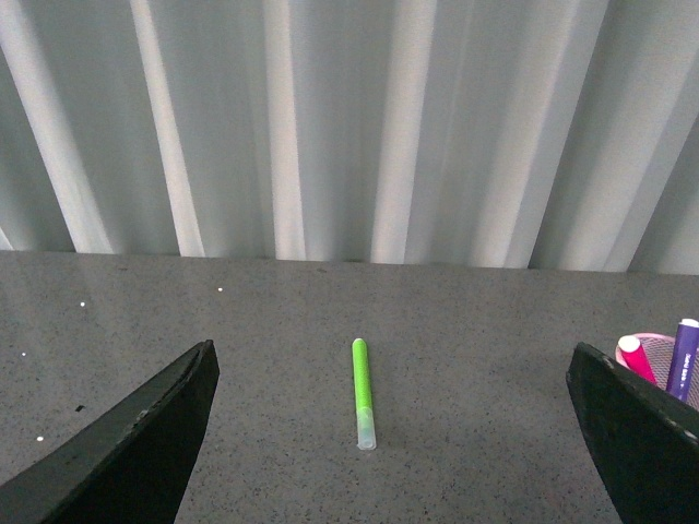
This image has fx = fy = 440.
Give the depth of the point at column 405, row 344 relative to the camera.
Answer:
510 mm.
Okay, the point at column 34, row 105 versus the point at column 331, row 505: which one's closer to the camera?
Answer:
The point at column 331, row 505.
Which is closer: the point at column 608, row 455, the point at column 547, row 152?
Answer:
The point at column 608, row 455.
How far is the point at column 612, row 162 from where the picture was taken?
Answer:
589 mm.
